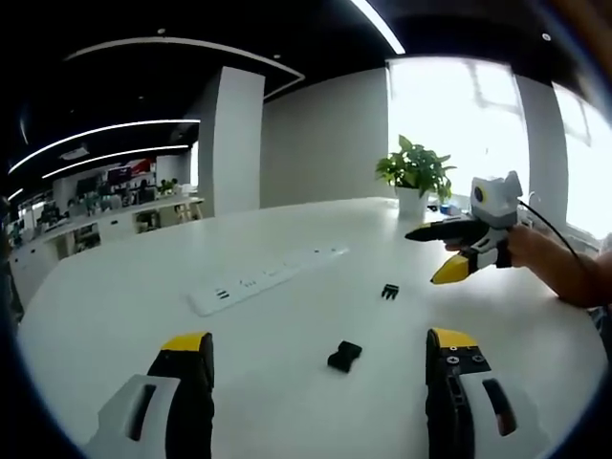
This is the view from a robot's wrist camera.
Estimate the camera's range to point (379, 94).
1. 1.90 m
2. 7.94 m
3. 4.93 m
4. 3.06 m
1. 1.90 m
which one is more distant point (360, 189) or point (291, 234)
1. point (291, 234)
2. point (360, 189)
2. point (360, 189)
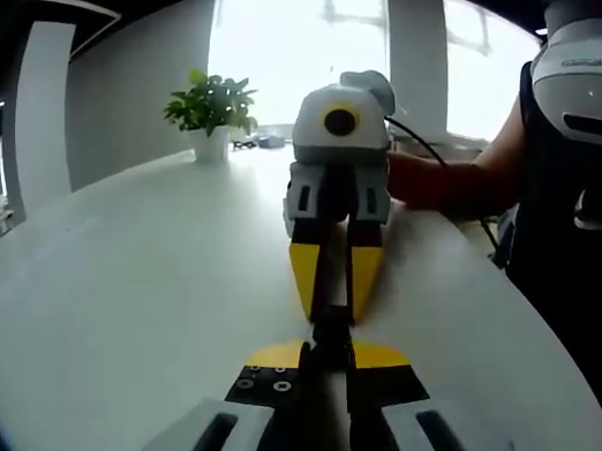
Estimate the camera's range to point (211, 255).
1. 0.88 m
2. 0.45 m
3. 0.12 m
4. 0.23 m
4. 0.23 m
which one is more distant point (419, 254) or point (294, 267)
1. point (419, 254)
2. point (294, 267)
1. point (419, 254)
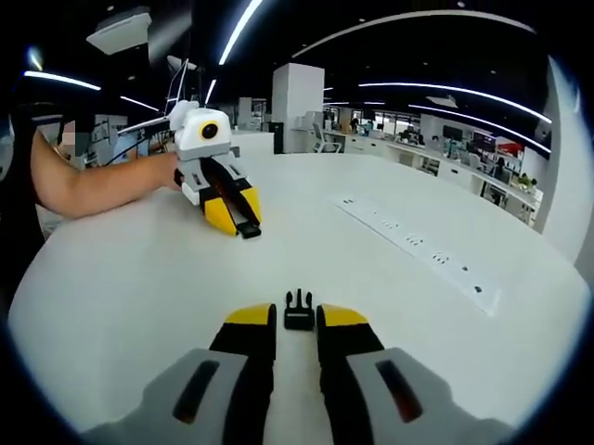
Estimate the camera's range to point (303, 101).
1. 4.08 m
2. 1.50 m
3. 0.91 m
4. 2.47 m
1. 4.08 m
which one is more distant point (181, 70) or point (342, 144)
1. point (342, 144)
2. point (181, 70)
1. point (342, 144)
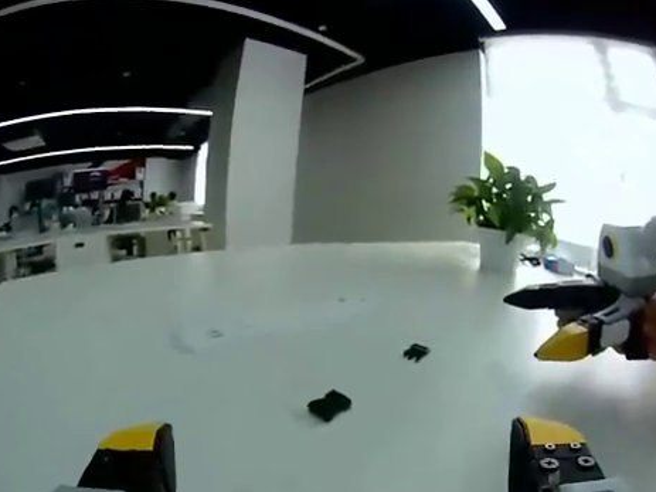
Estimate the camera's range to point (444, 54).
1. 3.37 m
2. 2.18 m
2. 2.18 m
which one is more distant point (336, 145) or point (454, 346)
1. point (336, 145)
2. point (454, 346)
1. point (336, 145)
